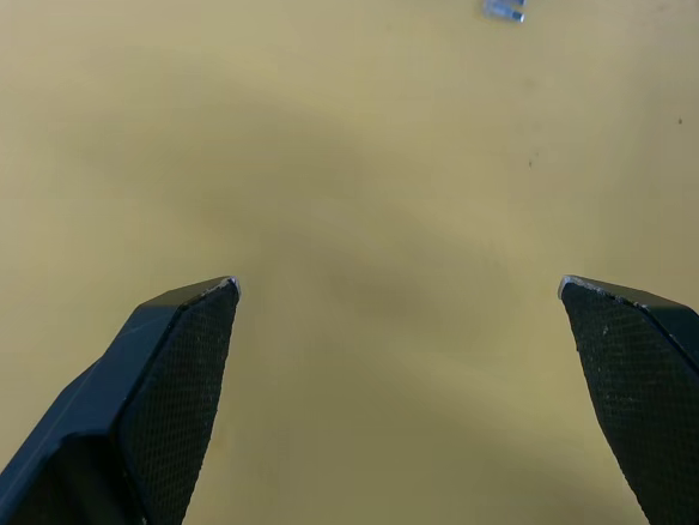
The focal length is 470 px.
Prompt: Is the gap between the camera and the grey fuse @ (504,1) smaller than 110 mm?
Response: no

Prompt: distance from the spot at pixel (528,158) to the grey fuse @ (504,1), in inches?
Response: It's about 3.3 in.

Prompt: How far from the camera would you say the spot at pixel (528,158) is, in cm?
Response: Somewhere near 16.7 cm.

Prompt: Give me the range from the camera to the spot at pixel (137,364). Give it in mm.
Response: That's 63 mm.

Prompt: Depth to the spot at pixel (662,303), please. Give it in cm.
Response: It's 7.6 cm away.

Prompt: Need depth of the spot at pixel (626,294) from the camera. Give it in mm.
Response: The depth is 83 mm.

